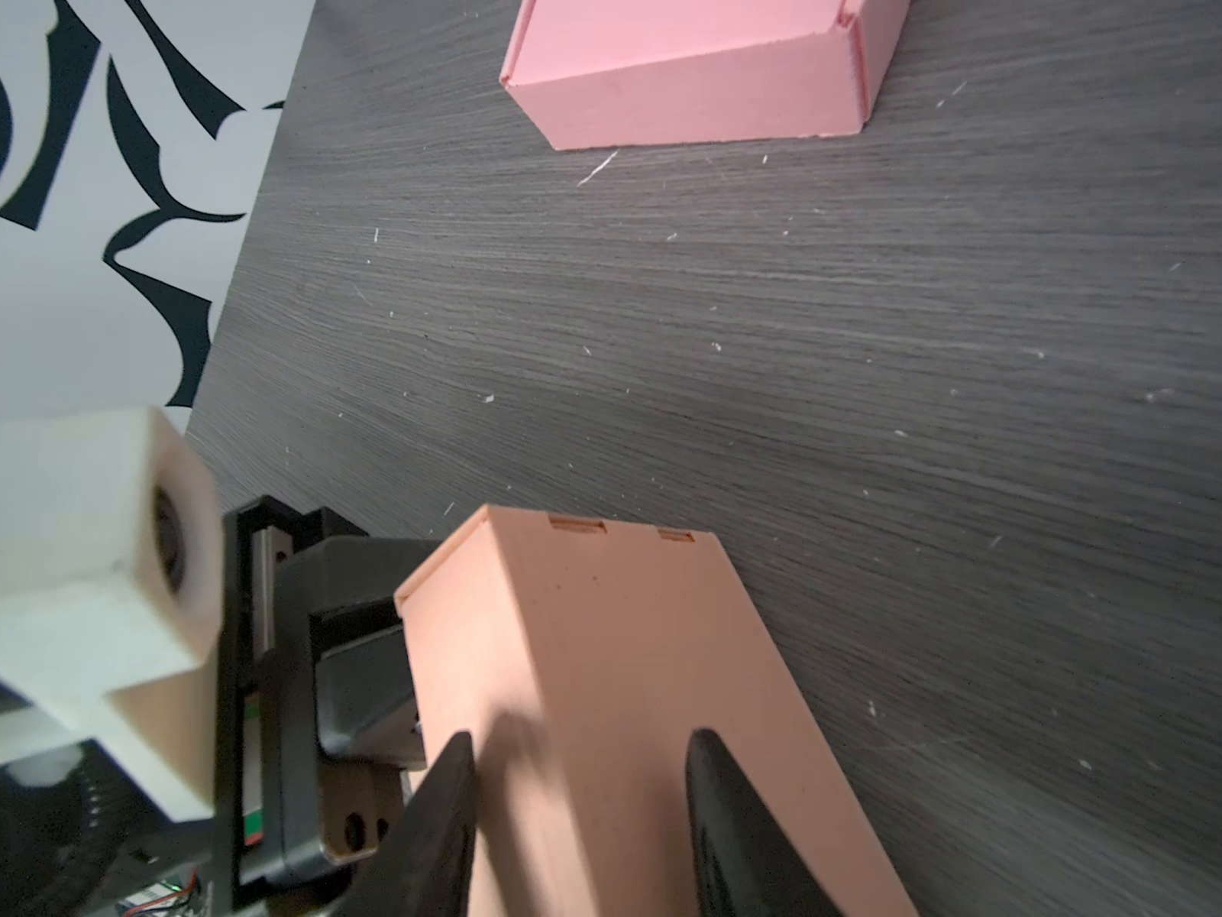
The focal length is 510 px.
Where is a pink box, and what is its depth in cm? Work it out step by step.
Position in the image: (615, 71)
Endpoints: (501, 74), (883, 74)
Apparent size = 883 - 501 = 382 px
True size: about 15.4 cm
Depth = focal length * true size / apparent size = 510 * 15.4 / 382 = 20.6 cm
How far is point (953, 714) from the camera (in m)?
0.138
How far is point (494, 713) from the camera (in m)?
0.094
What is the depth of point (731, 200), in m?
0.203
